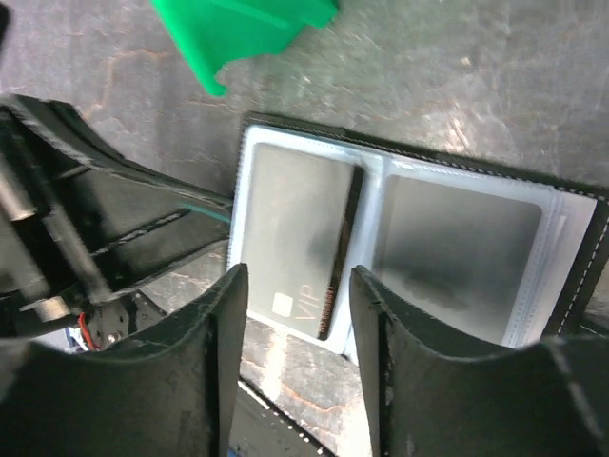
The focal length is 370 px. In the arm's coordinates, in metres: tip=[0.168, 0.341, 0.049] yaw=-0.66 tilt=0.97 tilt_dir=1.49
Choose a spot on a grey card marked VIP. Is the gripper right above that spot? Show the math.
Grey card marked VIP: at (295, 238)
Spot straight below the gripper: (332, 263)
Error right in the picture ~ -0.018 m
Error up in the picture ~ 0.010 m
Picture right, in the arm's axes = (cos(yaw), sin(yaw)) = (cos(-0.66), sin(-0.66)) = (0.790, -0.613)
Picture up, in the arm's axes = (-sin(yaw), cos(yaw)) = (0.613, 0.790)
Move = error right * picture right + error up * picture up = -0.018 * (0.790, -0.613) + 0.010 * (0.613, 0.790) = (-0.008, 0.019) m
New position = tip + move = (0.168, 0.341) + (-0.008, 0.019) = (0.160, 0.360) m
Length of the move = sqrt((-0.008)**2 + 0.019**2) = 0.021 m
Lined up (within 0.02 m)? 0.021 >= 0.02, so no
